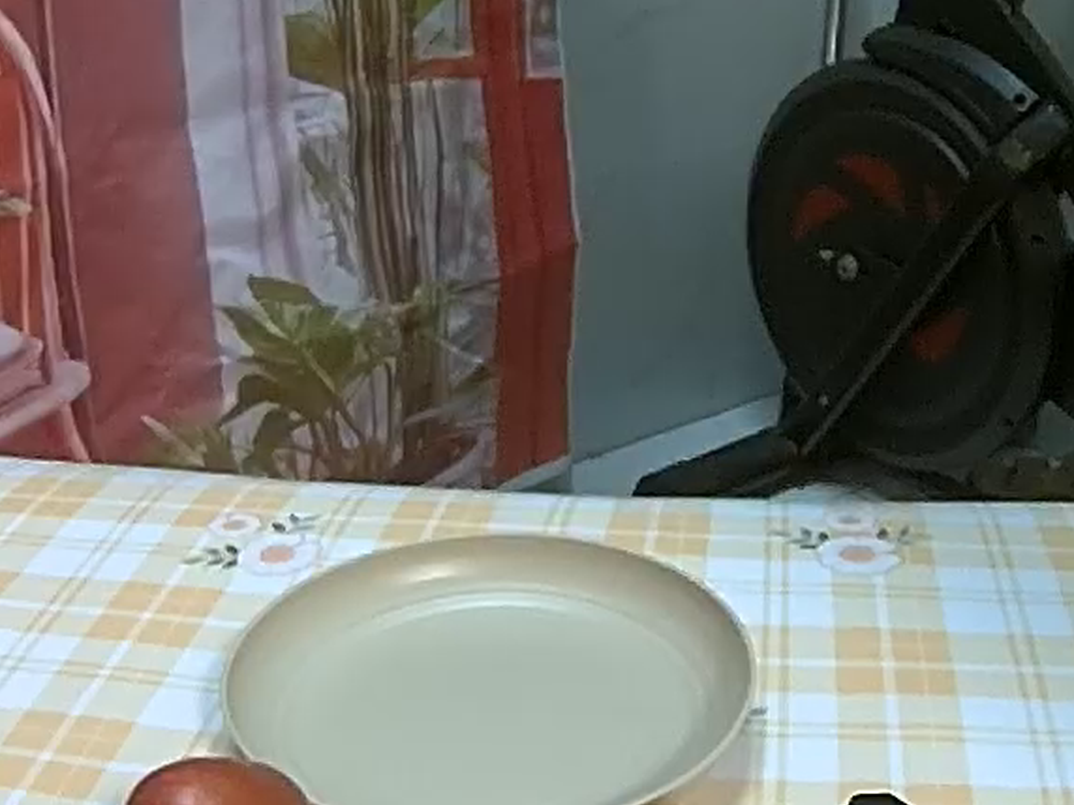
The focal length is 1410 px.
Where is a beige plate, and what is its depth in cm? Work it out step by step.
Position in the image: (509, 689)
Opposite edges: (225, 717), (753, 673)
Apparent size = sqrt((753 - 225)^2 + (717 - 673)^2) = 530 px
True size: about 19.7 cm
Depth = focal length * true size / apparent size = 1410 * 19.7 / 530 = 52.4 cm
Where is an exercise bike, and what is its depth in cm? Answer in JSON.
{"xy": [958, 258], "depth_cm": 137.7}
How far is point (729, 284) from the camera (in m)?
1.807
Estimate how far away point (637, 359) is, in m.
1.779
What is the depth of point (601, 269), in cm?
170.6
